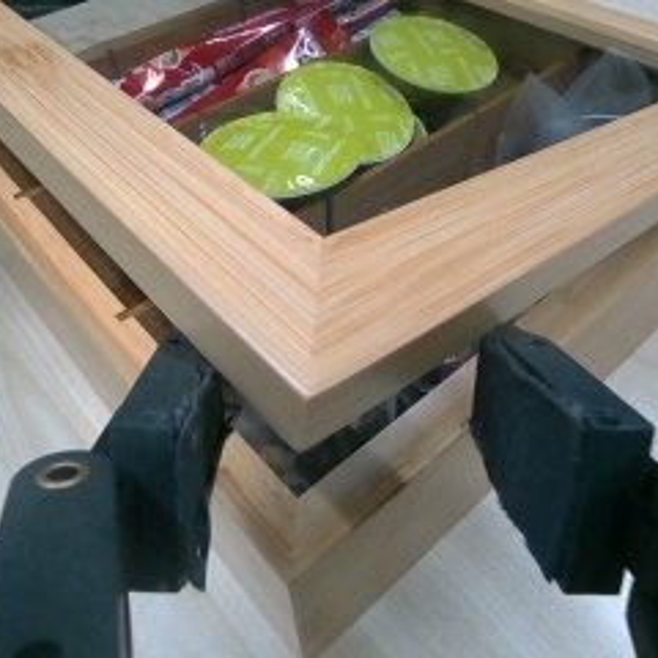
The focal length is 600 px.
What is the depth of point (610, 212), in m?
0.112
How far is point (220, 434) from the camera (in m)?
0.092
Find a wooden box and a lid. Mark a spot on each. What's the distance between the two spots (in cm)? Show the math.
Wooden box: pixel (566, 239), depth ≈ 10.0 cm
Lid: pixel (426, 47), depth ≈ 23.8 cm
Difference in the image plane ≈ 9.8 cm
Depth difference = 23.8 - 10.0 = 13.8 cm
Distance = sqrt(difference in the image plane^2 + depth difference^2) = sqrt(9.8^2 + 13.8^2) = 16.9 cm
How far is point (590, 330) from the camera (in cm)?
15.5
